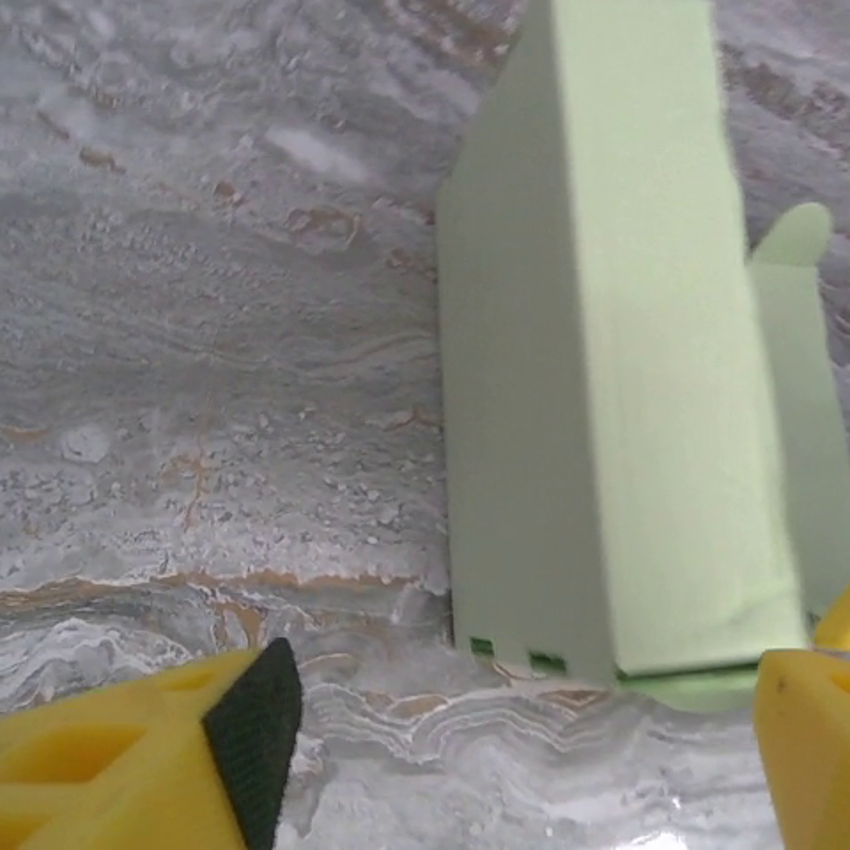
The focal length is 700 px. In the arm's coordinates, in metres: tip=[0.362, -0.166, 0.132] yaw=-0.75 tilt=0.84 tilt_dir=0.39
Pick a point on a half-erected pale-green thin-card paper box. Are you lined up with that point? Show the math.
Half-erected pale-green thin-card paper box: at (610, 356)
Spot straight below the gripper: (346, 659)
Offset right in the image ≈ 0.024 m
Offset up in the image ≈ 0.056 m
Image right, in the arm's axes = (cos(yaw), sin(yaw)) = (cos(-0.75), sin(-0.75)) = (0.732, -0.682)
Image up, in the arm's axes = (-sin(yaw), cos(yaw)) = (0.682, 0.732)
Move = offset right * image right + offset up * image up = 0.024 * (0.732, -0.682) + 0.056 * (0.682, 0.732) = (0.056, 0.025) m
New position = tip + move = (0.362, -0.166) + (0.056, 0.025) = (0.418, -0.141) m
Length of the move = sqrt(0.056^2 + 0.025^2) = 0.061 m
Lined up (within 0.02 m)? 0.061 >= 0.02, so no
